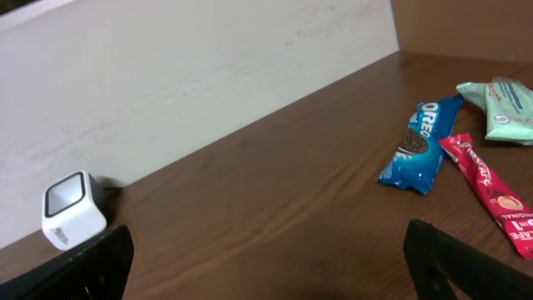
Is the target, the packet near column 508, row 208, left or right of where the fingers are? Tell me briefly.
Right for the packet near column 508, row 208.
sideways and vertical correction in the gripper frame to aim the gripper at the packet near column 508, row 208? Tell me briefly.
Move the gripper 22.3cm right and 8.0cm down.
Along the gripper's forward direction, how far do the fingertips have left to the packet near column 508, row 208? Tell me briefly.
I'd say 13.0cm.
